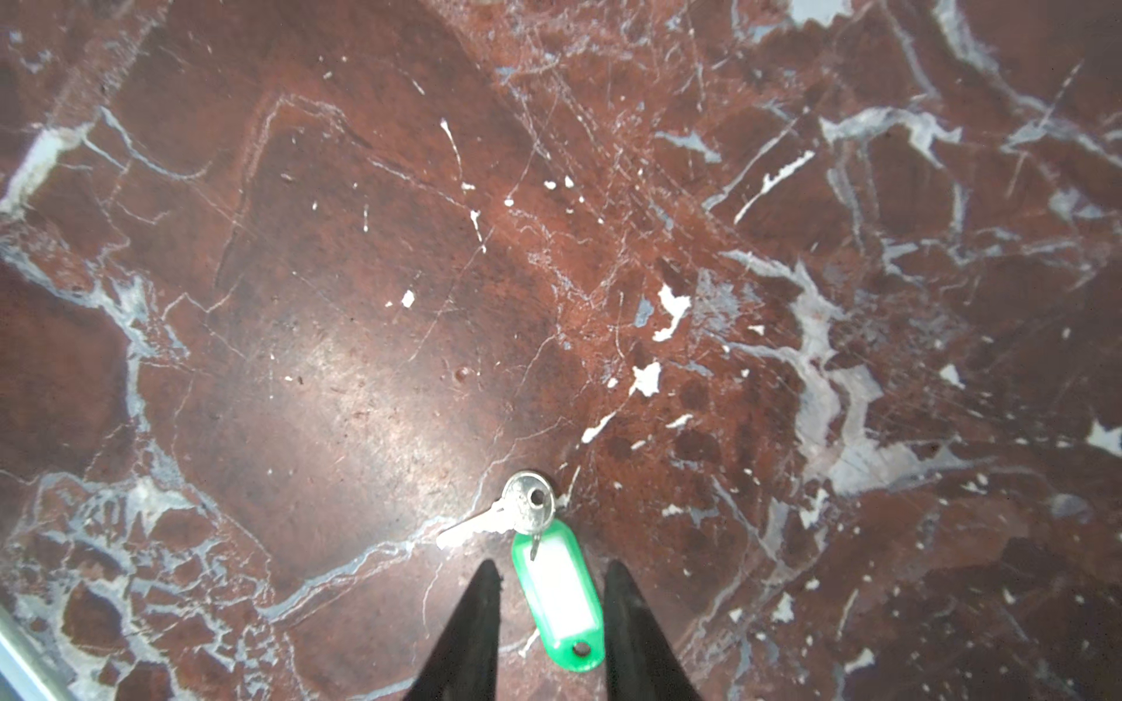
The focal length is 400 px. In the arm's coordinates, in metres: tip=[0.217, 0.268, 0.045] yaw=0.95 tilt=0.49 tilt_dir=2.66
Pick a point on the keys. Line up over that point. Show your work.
Keys: at (524, 503)
Spot straight below the gripper: (550, 521)
Error right in the image ≈ -0.008 m
Error up in the image ≈ 0.005 m
Image right, in the arm's axes = (cos(yaw), sin(yaw)) = (cos(0.95), sin(0.95)) = (0.582, 0.813)
Image up, in the arm's axes = (-sin(yaw), cos(yaw)) = (-0.813, 0.582)
Move = error right · image right + error up · image up = -0.008 · (0.582, 0.813) + 0.005 · (-0.813, 0.582) = (-0.009, -0.004) m
New position = tip + move = (0.217, 0.268) + (-0.009, -0.004) = (0.208, 0.264) m
Length of the move = √((-0.009)² + (-0.004)²) = 0.010 m
Already lined up (within 0.02 m)? 0.010 < 0.02, so yes
